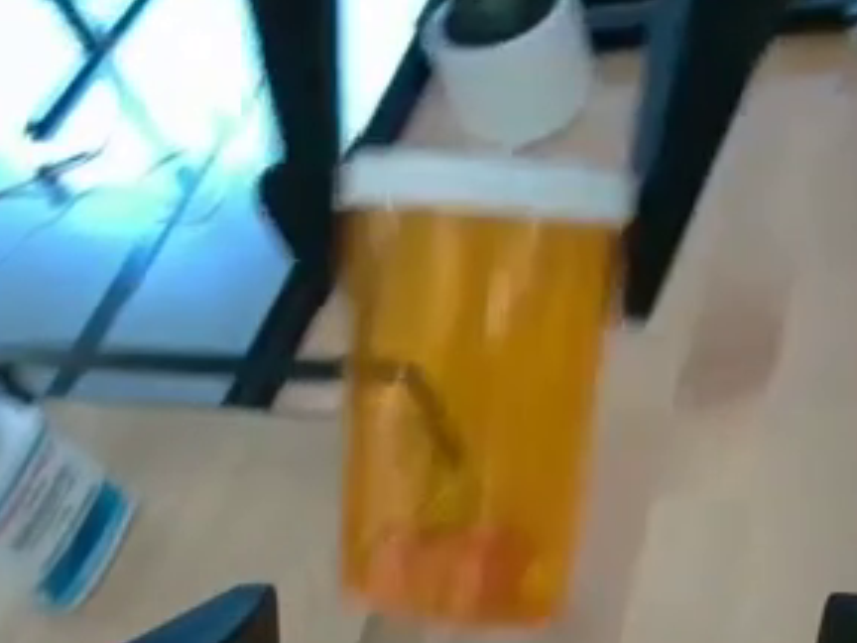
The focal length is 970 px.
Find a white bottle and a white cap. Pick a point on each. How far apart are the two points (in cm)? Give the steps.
White bottle: at (1, 492), depth ~ 30.5 cm
White cap: at (391, 177), depth ~ 14.3 cm
Offset in the image plane ~ 14.5 cm
Depth offset = 30.5 - 14.3 = 16.2 cm
Total distance = sqrt(offset in the image plane**2 + depth offset**2) = sqrt(14.5**2 + 16.2**2) = 21.7 cm
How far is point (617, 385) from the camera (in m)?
0.518
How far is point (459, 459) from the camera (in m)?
0.147
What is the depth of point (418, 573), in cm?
15.0
